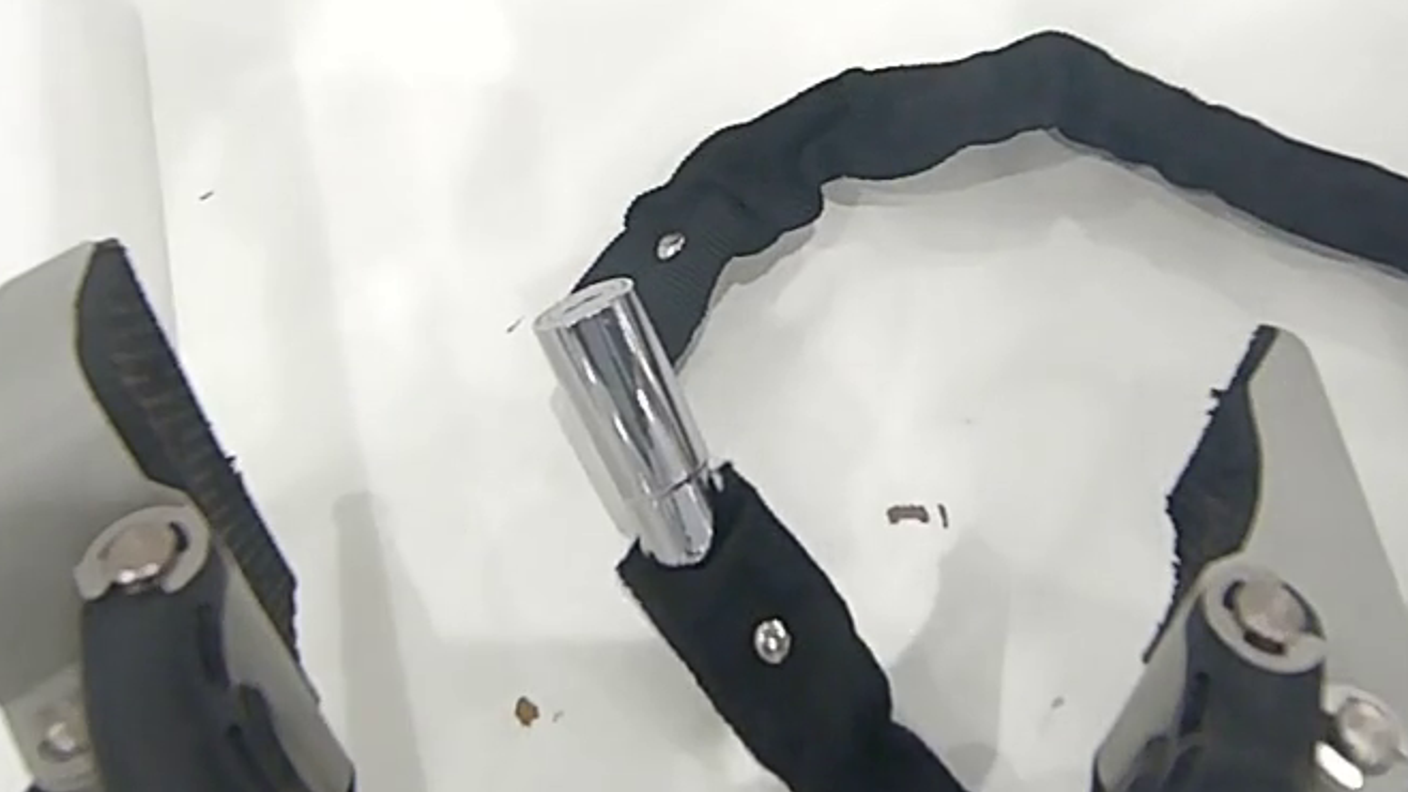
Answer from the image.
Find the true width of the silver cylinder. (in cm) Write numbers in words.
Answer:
two centimetres
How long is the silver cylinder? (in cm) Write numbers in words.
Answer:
five centimetres
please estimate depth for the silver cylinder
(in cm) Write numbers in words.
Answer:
seventeen centimetres
